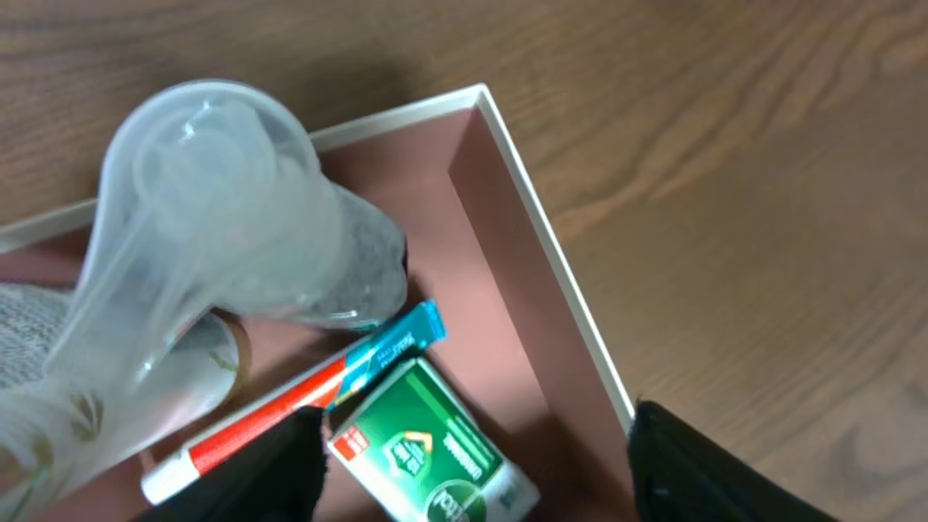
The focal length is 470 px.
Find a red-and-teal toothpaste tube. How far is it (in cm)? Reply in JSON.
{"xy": [321, 389], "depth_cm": 21.0}
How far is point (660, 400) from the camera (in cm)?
26.5
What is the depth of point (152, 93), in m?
0.240
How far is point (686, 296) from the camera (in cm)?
28.0
